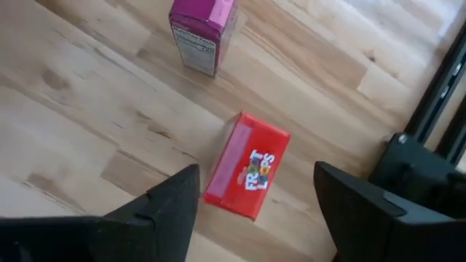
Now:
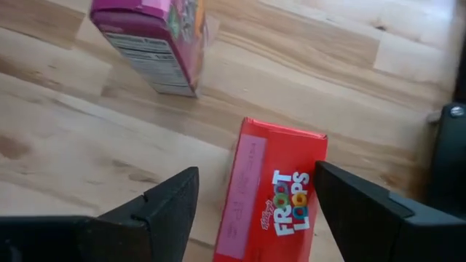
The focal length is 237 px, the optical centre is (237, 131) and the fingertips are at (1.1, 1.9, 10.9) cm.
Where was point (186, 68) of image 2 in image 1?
[218, 59]
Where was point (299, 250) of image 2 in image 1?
[256, 201]
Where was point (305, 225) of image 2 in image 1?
[264, 187]
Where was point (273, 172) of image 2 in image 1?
[252, 150]
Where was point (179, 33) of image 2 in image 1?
[223, 38]
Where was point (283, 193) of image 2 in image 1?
[255, 165]
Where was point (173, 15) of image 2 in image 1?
[225, 28]
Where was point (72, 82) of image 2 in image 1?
[113, 38]
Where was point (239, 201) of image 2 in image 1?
[227, 163]
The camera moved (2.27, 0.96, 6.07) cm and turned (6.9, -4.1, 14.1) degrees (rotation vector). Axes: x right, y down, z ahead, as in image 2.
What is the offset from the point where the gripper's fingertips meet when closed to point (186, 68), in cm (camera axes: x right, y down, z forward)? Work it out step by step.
Same point in image 1: (218, 59)
Lens distortion: small
With the camera's turn undone = (218, 59) rotated by (-6.9, 4.1, -14.1) degrees = (222, 94)
Parallax in x = 222 - 186 = 36 px
Pixels from centre = 222 - 237 = -15 px
Depth = (focal length * move right - pixels from centre * move ahead) / parallax = (237 * 2.27 - (-15) * 6.07) / 36 = (537.99 - (-91.05)) / 36 = 629.04 / 36 = 17.5 cm
Right of the camera = (x - centre x) * depth / focal length = (186 - 237) * 17.5 / 237 = -3.8 cm
Down from the camera = (y - centre y) * depth / focal length = (68 - 131) * 17.5 / 237 = -4.7 cm
Offset = (right, down, depth) - fingertips = (-3.8, -4.7, 17.5) - (1.1, 1.9, 10.9) = (-4.9, -6.6, 6.6) cm
Between the fingers? no
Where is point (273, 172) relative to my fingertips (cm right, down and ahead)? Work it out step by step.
Same point in image 1: (252, 150)
Lens distortion: small
With the camera's turn undone = (252, 150) rotated by (-6.9, 4.1, -14.1) degrees = (277, 173)
Parallax in x = 277 - 273 = 4 px, too small to triangulate
Depth by eye: about 11.1 cm
Right of the camera = (x - centre x) * depth / focal length = (273 - 237) * 11.1 / 237 = 1.7 cm
Down from the camera = (y - centre y) * depth / focal length = (172 - 131) * 11.1 / 237 = 1.9 cm
Offset = (right, down, depth) - fingertips = (1.7, 1.9, 11.1) - (1.1, 1.9, 10.9) = (0.6, 0.0, 0.2) cm
Between the fingers? yes
